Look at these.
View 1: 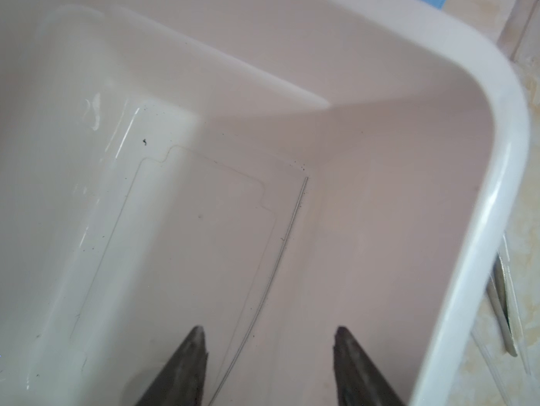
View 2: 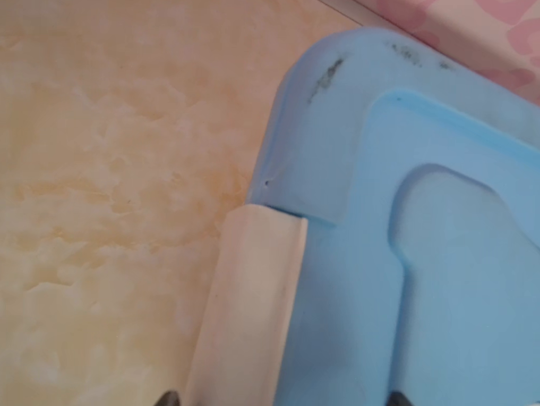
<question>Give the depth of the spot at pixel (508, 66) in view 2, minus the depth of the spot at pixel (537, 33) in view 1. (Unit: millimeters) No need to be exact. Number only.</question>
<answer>121</answer>
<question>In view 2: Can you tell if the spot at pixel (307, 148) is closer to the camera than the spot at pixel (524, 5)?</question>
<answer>Yes.</answer>
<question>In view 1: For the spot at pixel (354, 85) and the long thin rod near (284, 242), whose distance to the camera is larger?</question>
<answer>long thin rod near (284, 242)</answer>
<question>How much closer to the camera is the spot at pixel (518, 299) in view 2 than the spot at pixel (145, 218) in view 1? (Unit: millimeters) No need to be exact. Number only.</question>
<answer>111</answer>
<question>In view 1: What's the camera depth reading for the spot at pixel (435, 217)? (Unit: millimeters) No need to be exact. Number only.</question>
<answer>96</answer>
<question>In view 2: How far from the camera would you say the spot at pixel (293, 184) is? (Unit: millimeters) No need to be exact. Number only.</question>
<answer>106</answer>
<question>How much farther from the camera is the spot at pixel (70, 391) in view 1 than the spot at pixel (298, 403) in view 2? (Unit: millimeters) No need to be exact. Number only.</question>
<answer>140</answer>
